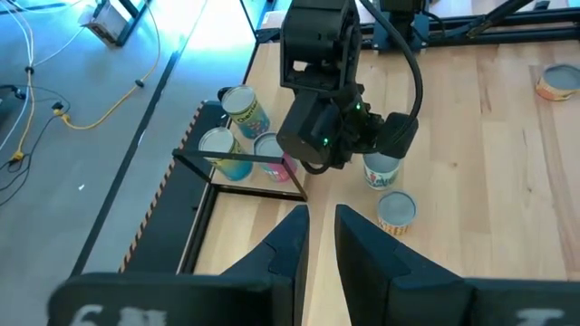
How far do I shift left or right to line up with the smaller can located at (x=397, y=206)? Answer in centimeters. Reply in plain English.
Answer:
About 16.5cm right.
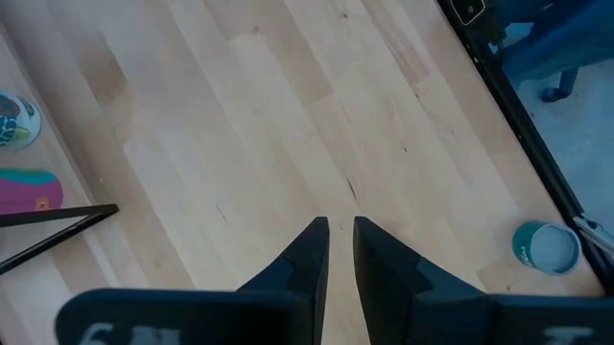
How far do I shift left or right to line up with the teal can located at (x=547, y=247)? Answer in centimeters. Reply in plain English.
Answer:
About 28.6cm right.
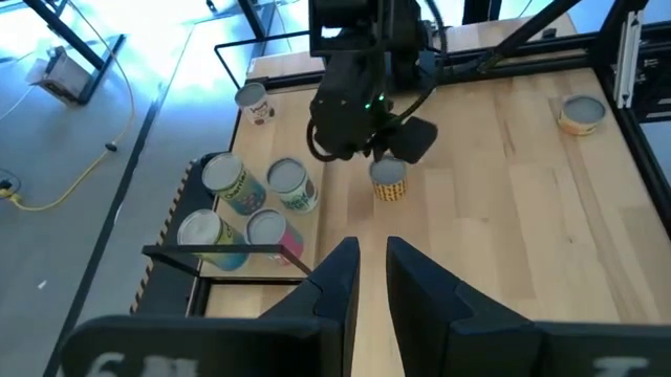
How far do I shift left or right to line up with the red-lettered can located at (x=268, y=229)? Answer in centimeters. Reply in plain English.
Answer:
About 11.2cm left.
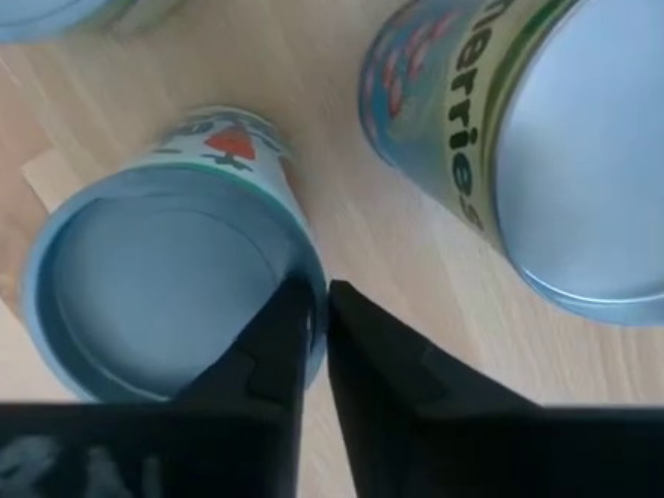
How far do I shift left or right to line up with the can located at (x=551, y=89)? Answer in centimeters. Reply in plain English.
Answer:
About 3.6cm right.
